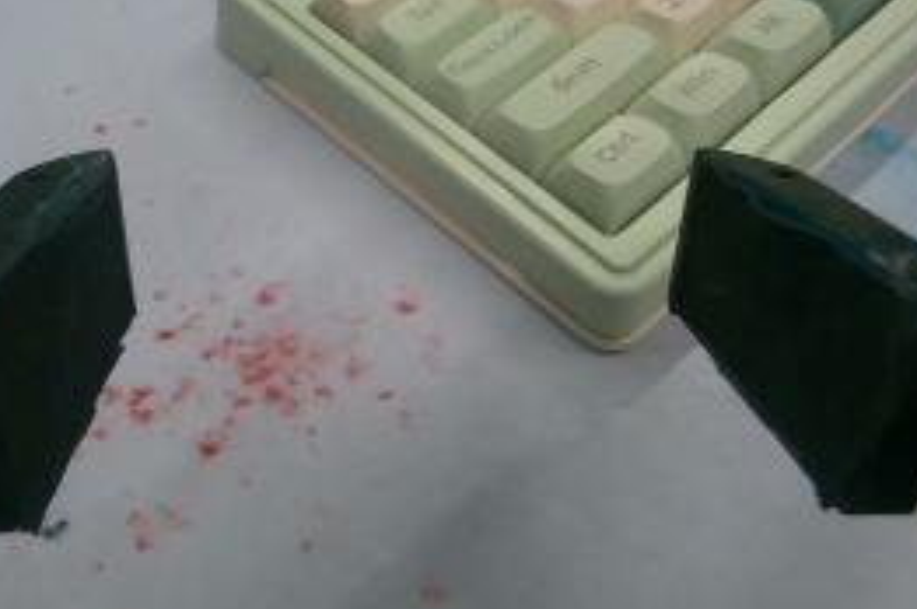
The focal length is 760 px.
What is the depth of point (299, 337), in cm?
16.6
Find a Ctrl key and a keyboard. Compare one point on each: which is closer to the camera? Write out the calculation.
Ctrl key: pixel (617, 169), depth ≈ 14.1 cm
Keyboard: pixel (579, 1), depth ≈ 16.7 cm
Comparison: 14.1 < 16.7
Answer: Ctrl key
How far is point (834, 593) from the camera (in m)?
0.121
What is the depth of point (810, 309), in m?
0.081
